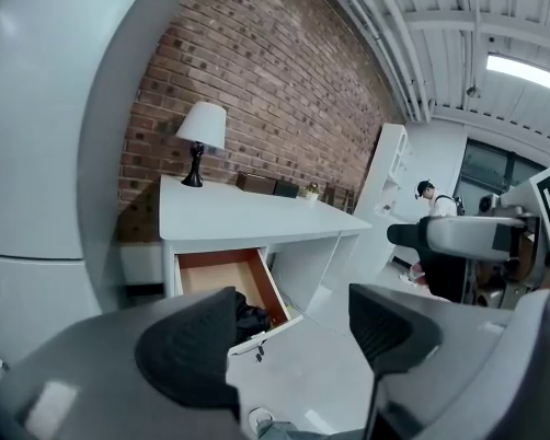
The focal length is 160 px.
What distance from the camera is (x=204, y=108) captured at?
1.838 ft

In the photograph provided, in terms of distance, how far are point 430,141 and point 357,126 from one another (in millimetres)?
1920

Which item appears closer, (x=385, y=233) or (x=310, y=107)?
(x=310, y=107)

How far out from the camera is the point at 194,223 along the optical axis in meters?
0.408

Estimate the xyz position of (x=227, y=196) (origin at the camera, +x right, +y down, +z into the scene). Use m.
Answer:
(-0.212, -0.102, 0.726)

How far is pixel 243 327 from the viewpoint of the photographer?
402mm

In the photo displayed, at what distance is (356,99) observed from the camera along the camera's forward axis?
1.264 m

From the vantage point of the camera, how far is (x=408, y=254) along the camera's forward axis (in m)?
2.210

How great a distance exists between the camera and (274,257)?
1.363m

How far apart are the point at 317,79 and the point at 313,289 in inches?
59.61

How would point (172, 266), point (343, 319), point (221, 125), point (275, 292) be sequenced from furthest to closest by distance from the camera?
point (343, 319) > point (221, 125) > point (275, 292) > point (172, 266)

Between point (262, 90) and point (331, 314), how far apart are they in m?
1.601

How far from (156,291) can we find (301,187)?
1288 mm

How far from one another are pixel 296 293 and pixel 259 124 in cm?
117.9

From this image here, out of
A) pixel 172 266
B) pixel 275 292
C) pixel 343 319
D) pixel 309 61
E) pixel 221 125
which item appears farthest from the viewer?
pixel 343 319

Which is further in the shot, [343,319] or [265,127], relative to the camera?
[343,319]

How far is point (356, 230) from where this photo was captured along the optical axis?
0.975 metres

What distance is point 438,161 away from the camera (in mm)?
1865

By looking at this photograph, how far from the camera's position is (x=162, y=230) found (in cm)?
32.5

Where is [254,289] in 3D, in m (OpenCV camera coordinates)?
(-0.078, 0.255, 0.594)

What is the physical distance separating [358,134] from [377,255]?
146.4cm

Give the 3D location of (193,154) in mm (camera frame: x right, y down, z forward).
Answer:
(-361, -276, 666)

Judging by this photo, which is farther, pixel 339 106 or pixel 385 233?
pixel 385 233
